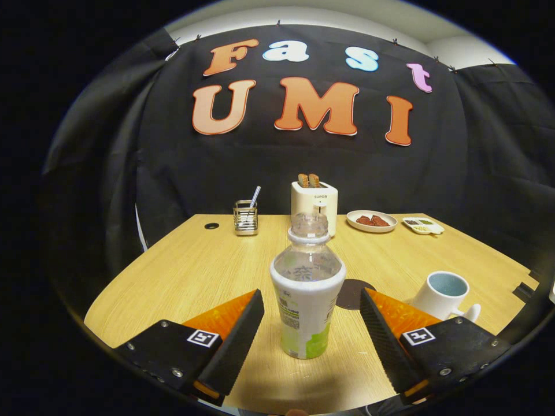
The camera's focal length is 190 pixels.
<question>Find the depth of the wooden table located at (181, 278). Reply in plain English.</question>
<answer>Close to 14.5 in.</answer>
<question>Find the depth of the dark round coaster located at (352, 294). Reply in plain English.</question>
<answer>Close to 12.1 in.</answer>
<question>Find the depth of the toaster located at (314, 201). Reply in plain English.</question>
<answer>Close to 20.0 in.</answer>
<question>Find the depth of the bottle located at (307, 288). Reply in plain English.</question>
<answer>Close to 4.4 in.</answer>
